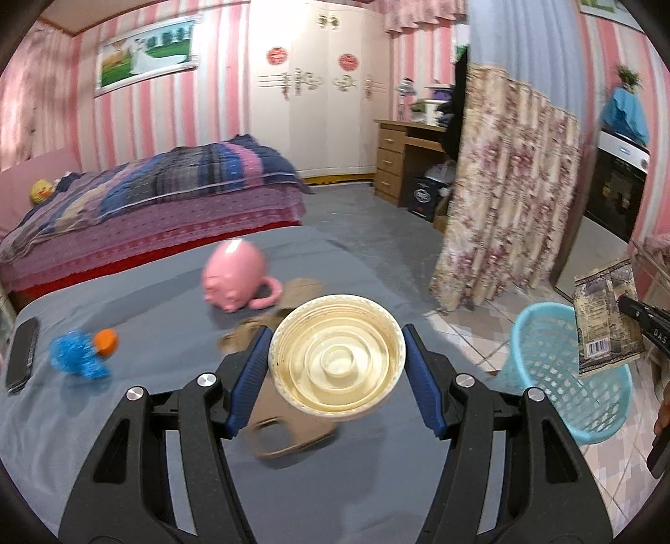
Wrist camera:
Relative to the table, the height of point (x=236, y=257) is 60 mm.
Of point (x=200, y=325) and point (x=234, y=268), point (x=234, y=268) is higher.
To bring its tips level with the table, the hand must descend 123 mm.
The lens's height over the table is 225 mm.
